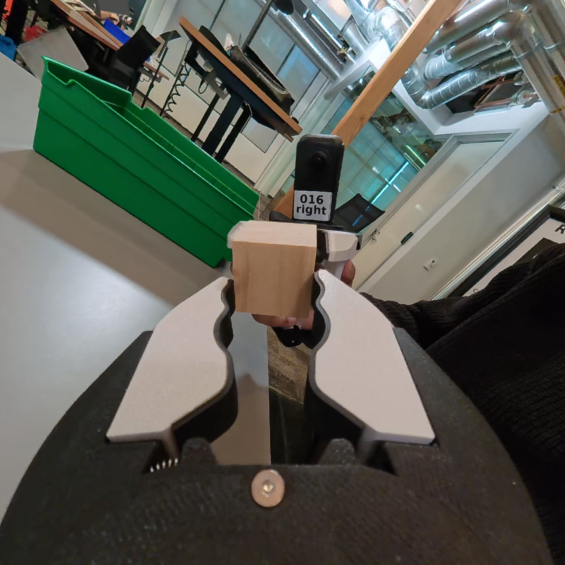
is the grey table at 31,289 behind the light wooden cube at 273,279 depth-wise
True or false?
True
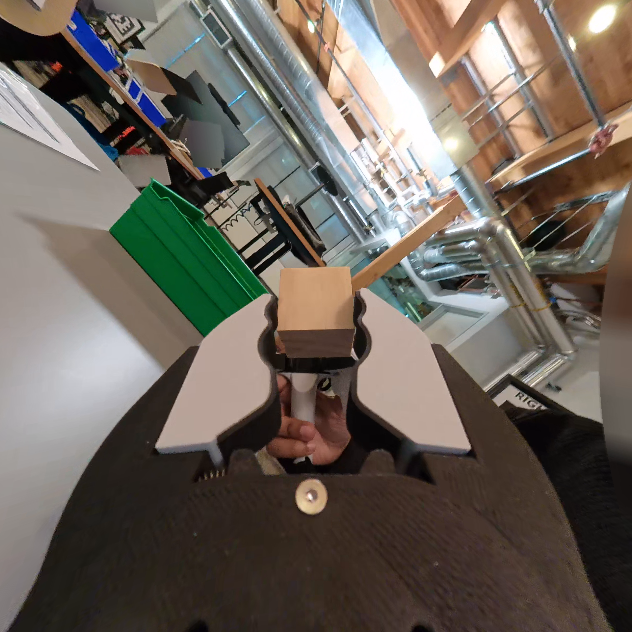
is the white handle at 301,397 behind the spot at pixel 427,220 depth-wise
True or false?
False
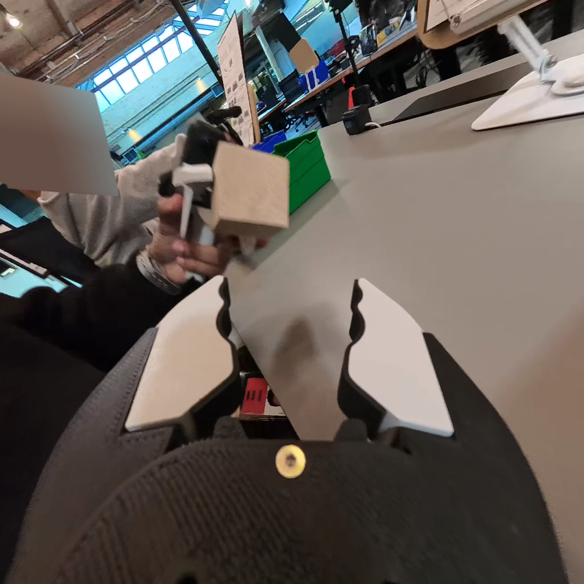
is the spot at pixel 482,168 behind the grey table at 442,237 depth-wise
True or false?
True
